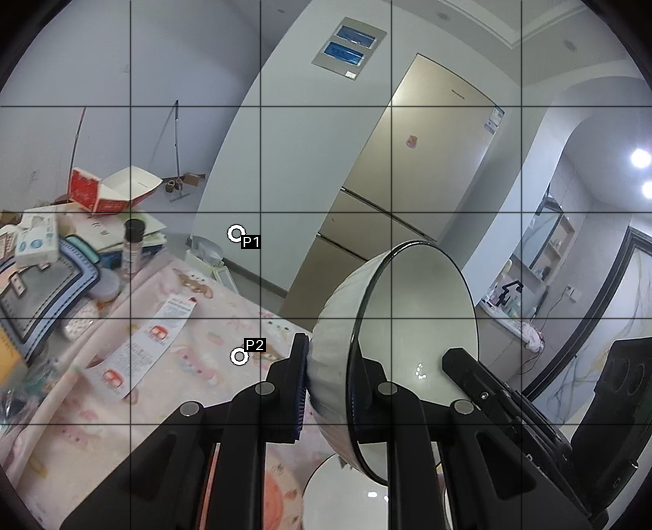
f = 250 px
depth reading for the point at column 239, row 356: 0.4 m.
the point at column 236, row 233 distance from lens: 1.8 m.
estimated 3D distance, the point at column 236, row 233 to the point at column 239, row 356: 1.6 m.
